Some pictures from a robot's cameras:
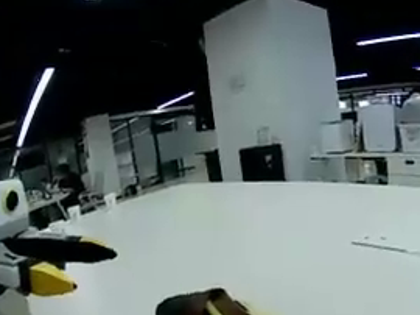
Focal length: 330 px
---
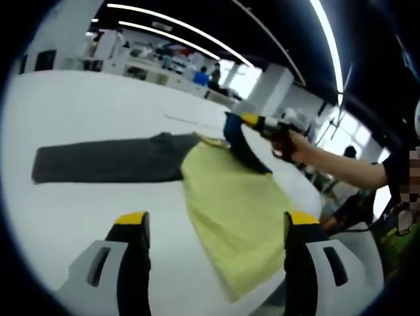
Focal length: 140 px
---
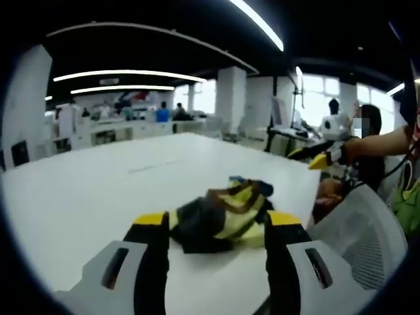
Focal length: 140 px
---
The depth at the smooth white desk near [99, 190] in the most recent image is 0.31 m.
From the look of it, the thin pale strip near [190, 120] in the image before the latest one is 0.54 m from the camera.
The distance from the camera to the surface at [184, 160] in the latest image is 0.64 m.
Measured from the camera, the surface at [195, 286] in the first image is 0.53 m away.
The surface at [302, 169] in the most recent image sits 0.59 m from the camera.
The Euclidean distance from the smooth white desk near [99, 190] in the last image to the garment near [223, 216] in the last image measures 0.40 m.
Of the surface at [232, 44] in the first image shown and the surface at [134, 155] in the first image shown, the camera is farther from the surface at [134, 155] in the first image shown.
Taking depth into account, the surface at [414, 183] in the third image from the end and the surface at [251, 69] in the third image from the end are 1.92 m apart.
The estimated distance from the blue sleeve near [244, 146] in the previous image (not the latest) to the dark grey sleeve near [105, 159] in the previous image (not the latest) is 0.35 m.
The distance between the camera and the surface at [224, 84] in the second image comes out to 5.58 m.
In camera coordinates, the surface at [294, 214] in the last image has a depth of 0.30 m.
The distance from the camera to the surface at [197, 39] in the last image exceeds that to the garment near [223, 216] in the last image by 2.12 m.
